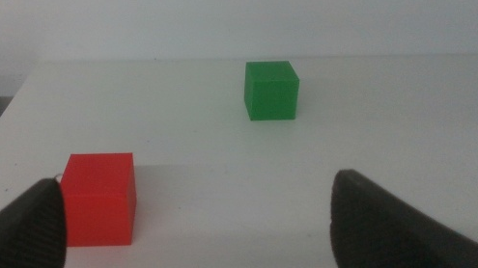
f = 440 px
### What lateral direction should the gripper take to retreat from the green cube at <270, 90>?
left

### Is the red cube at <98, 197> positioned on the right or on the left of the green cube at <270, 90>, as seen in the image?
left

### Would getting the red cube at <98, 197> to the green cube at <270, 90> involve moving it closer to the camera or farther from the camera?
farther

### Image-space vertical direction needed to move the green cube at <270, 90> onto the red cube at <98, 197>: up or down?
down

